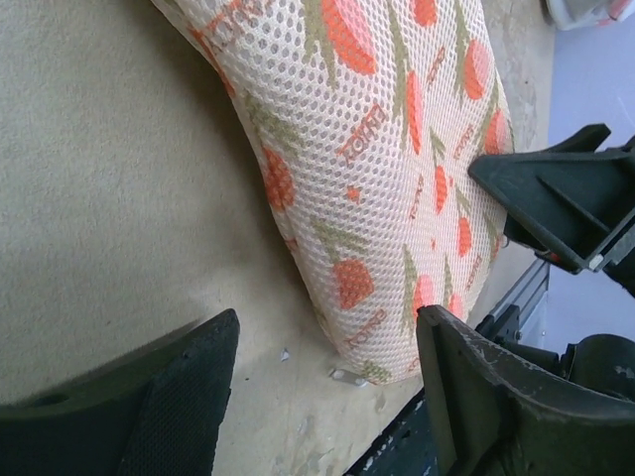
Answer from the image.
lens-to-spot at 336,123 distance: 12.6 cm
distance from the spot at 241,322 to the spot at 336,123: 8.9 cm
camera range to the spot at 0,347: 11.2 cm
